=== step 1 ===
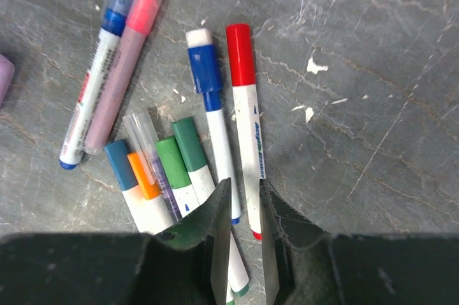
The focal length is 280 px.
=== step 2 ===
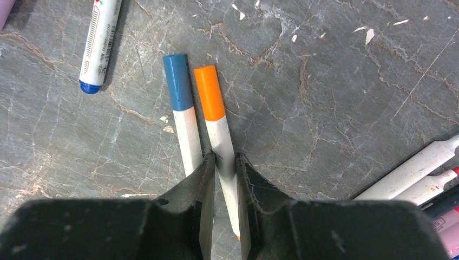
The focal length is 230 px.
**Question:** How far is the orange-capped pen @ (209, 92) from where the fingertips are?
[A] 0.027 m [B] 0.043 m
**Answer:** B

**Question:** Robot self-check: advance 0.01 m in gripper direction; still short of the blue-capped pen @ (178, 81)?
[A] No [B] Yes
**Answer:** B

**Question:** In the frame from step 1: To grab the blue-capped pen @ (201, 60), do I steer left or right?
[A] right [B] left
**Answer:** B

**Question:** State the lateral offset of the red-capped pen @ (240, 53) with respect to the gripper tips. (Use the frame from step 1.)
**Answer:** Left 0.003 m.

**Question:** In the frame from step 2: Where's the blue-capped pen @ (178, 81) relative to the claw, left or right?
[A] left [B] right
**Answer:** A

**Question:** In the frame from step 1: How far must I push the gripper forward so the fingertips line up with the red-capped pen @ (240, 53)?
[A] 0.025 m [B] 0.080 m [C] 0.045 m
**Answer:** C

